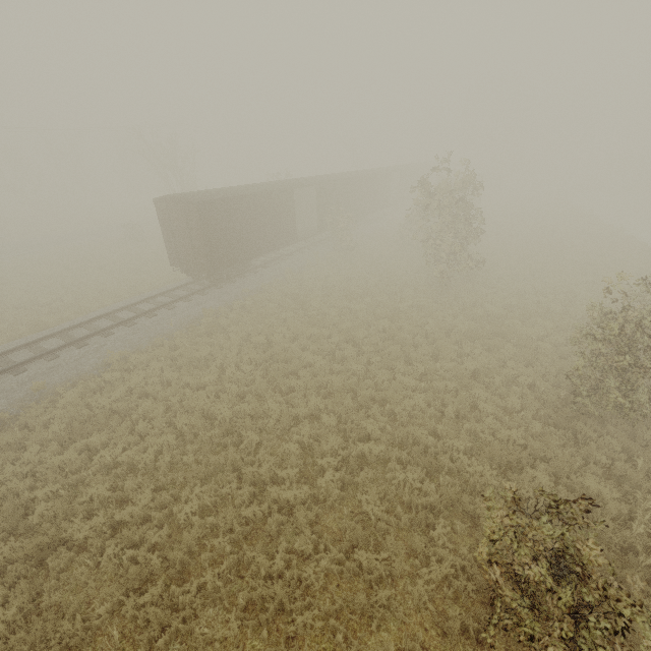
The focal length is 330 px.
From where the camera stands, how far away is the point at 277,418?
986cm

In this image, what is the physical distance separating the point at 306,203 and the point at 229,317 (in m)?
16.9

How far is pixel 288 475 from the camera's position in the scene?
814cm

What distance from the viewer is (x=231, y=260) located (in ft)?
60.3

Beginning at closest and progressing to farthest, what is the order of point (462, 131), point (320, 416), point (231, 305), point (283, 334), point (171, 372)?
point (320, 416) → point (171, 372) → point (283, 334) → point (231, 305) → point (462, 131)

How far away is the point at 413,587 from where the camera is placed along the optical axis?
20.3ft

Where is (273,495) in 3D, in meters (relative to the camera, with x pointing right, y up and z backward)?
(-1.19, -3.86, -7.38)

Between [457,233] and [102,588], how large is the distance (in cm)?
1935

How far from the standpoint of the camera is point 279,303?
18.0m

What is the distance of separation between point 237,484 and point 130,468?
3.19 meters

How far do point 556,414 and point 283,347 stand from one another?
9.55 meters

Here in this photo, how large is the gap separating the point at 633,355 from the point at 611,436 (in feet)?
8.64

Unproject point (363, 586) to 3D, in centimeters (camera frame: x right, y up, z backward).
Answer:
(73, -499, -623)

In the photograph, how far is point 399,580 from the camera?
6.30 metres

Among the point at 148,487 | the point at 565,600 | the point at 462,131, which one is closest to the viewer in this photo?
the point at 565,600

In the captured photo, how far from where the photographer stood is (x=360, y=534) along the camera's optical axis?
660 cm

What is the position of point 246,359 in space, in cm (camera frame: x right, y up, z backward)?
(-299, -129, -1233)

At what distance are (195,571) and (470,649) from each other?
5091 millimetres

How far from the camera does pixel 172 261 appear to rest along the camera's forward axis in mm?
18734

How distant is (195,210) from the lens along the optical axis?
15891 mm

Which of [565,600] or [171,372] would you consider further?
[171,372]

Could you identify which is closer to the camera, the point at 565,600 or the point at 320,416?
the point at 565,600
